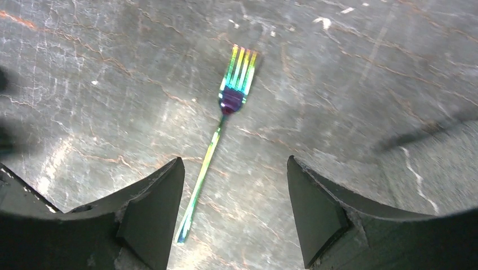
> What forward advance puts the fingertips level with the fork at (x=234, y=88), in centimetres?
8.6 centimetres
